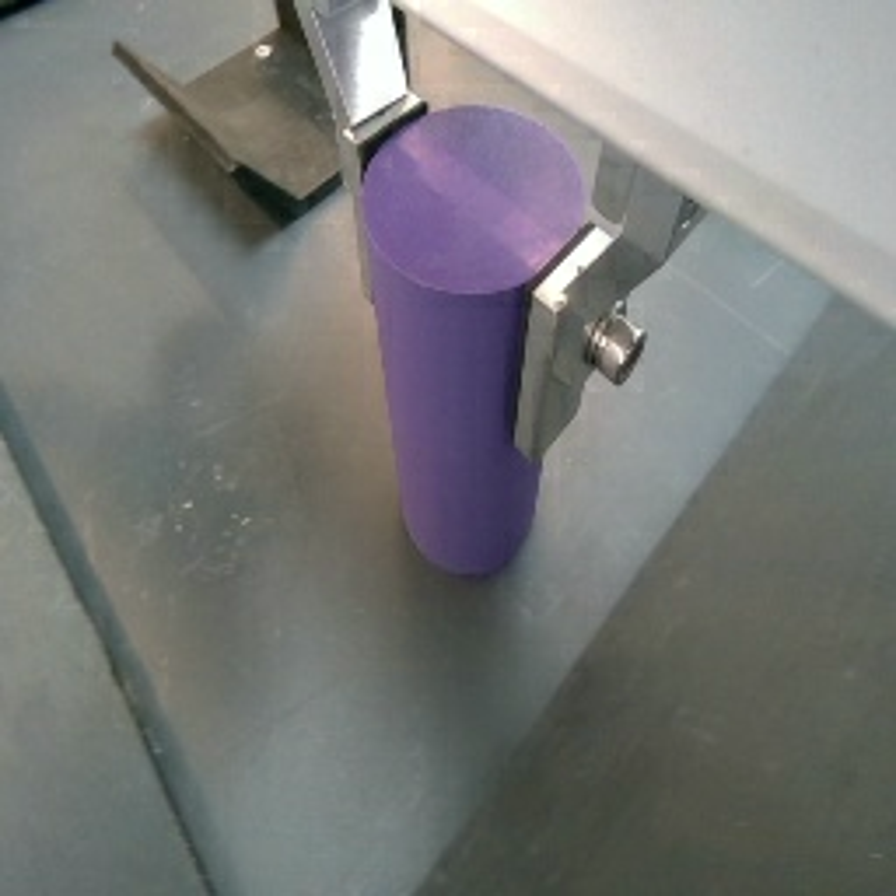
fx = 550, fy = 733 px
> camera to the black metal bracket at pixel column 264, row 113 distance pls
Around 12.0 inches
